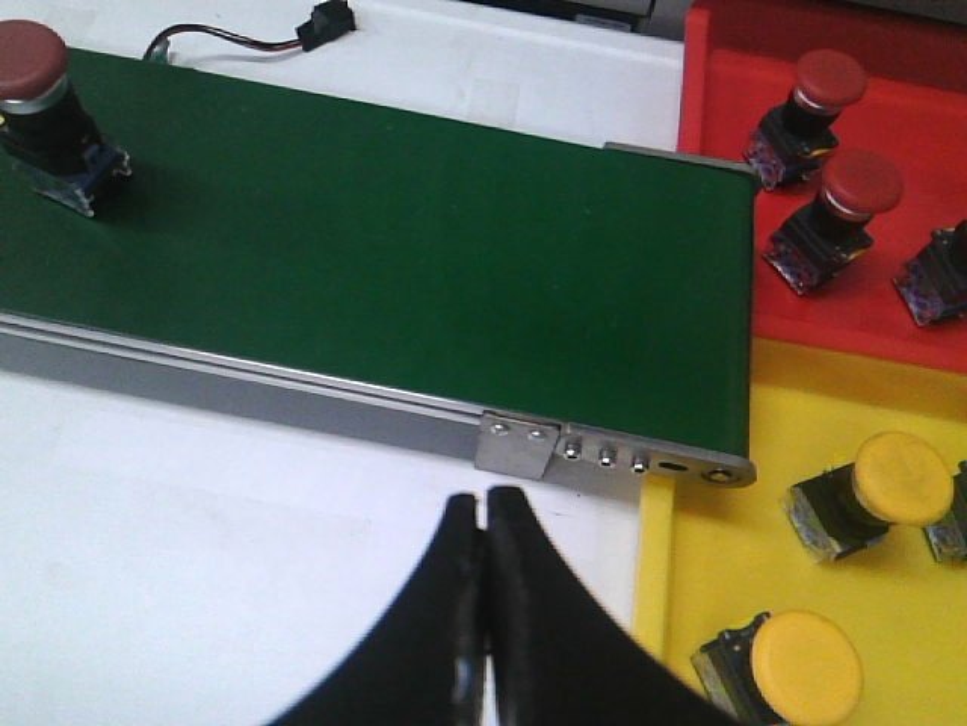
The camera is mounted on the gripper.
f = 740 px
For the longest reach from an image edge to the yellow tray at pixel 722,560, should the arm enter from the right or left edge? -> left
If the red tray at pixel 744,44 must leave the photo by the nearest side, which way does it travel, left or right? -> right
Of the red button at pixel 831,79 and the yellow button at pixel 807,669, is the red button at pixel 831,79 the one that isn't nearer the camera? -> yes
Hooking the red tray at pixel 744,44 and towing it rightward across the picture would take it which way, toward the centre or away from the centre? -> away from the centre
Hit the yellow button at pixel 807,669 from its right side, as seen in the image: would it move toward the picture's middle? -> yes
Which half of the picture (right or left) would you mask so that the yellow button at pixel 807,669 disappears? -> right
